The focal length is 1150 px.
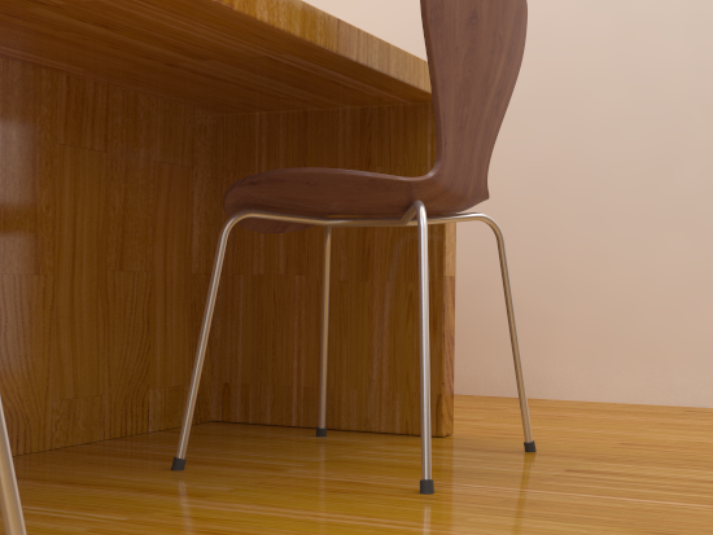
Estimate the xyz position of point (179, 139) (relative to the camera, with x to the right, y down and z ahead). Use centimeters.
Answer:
(-30, -22, 200)

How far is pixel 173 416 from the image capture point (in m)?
1.98

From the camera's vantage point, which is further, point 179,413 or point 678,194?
point 678,194

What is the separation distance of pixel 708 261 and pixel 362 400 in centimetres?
93

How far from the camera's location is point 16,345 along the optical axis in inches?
64.6

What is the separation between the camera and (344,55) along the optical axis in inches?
61.4

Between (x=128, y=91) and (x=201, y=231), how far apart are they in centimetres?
30

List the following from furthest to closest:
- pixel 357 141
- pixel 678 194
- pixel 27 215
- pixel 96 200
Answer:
pixel 678 194, pixel 357 141, pixel 96 200, pixel 27 215

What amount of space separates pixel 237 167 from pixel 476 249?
31.3 inches

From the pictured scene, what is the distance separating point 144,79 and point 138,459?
22.5 inches

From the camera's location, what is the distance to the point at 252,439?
1.84 meters

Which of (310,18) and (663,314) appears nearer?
(310,18)

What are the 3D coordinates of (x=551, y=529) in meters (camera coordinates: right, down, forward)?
(0.20, 0.27, 1.17)

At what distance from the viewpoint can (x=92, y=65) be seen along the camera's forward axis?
5.44 ft

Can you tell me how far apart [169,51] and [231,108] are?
48 centimetres

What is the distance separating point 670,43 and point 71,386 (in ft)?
4.92

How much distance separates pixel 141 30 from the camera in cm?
143

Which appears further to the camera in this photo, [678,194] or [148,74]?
[678,194]

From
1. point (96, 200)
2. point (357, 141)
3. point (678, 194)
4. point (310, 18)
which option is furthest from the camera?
point (678, 194)

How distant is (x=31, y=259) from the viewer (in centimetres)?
167

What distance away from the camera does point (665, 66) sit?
250cm

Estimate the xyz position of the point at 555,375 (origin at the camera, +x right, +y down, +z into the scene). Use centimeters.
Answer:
(45, 24, 259)

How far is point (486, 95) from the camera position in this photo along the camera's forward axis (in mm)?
1587
